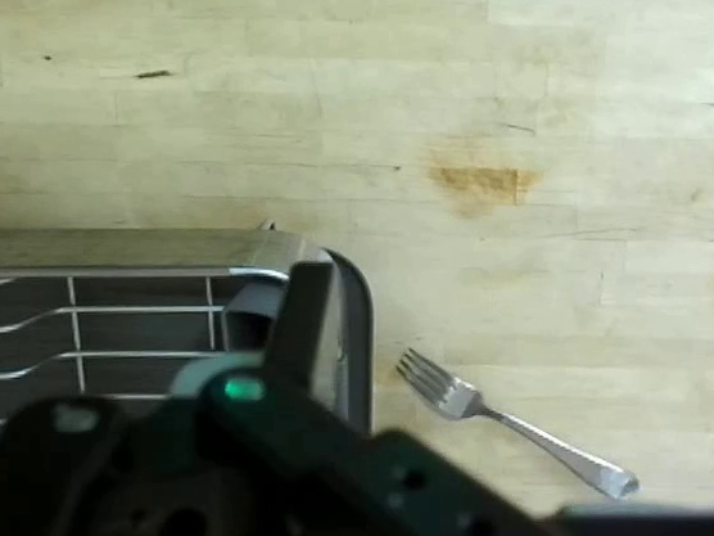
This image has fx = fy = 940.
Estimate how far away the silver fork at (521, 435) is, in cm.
68.3
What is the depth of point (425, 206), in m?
0.620
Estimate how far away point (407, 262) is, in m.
0.631
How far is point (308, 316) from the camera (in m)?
0.137
